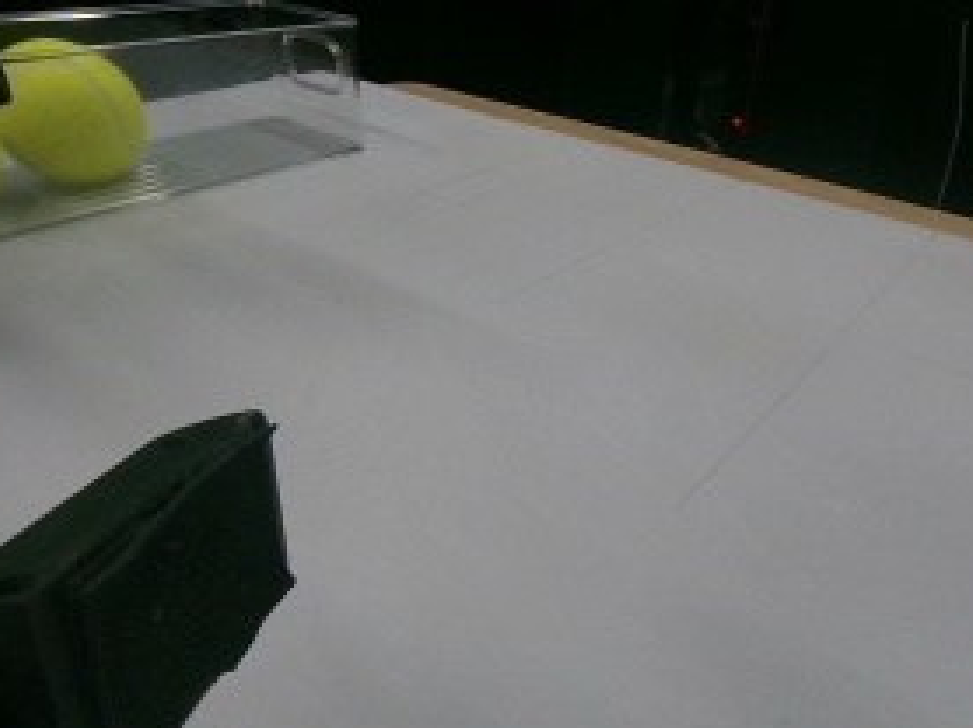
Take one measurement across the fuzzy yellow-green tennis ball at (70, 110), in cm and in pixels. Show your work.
True size ≈ 5.9 cm
Edge pixels: (70, 43), (70, 183)
Size in the image = 183 - 43 = 140 px
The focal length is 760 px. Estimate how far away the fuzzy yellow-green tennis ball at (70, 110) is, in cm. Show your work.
Depth = focal length · true size / size in the image = 760 · 5.9 / 140 = 32.0 cm
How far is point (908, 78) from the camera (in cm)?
153.2
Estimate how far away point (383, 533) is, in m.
0.200
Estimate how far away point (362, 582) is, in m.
0.186
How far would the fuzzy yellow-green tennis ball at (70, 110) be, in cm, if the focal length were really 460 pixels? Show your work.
Depth = focal length · true size / size in the image = 460 · 5.9 / 140 = 19.4 cm
